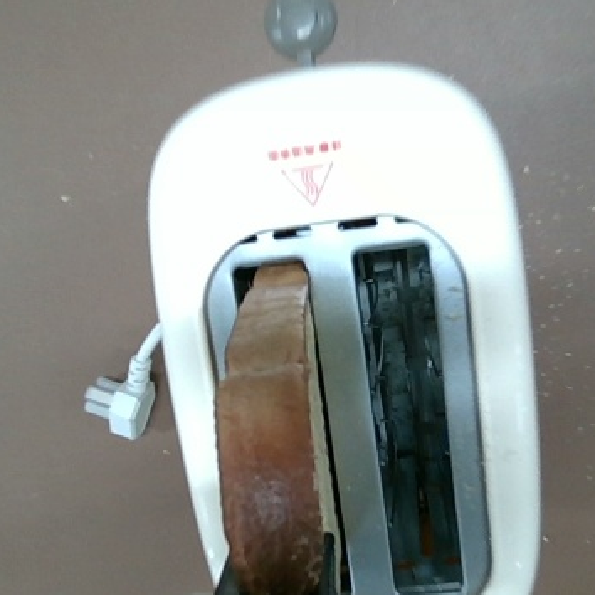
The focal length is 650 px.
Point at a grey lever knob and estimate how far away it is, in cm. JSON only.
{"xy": [300, 21], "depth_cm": 22.0}
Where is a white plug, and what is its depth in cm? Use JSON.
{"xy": [120, 400], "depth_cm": 38.1}
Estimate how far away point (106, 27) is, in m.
0.36
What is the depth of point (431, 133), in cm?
20.7
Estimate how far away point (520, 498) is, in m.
0.23
